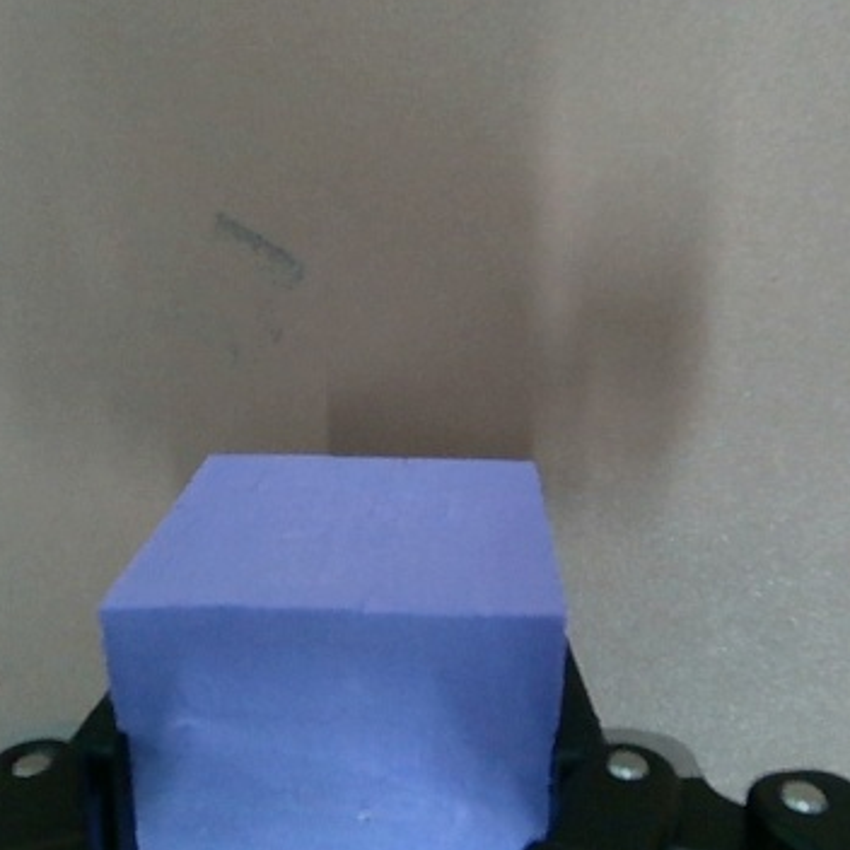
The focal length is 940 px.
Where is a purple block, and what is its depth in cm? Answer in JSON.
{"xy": [336, 626], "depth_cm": 11.5}
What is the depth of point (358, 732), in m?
0.119
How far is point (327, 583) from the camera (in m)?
0.121
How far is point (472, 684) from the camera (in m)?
0.116
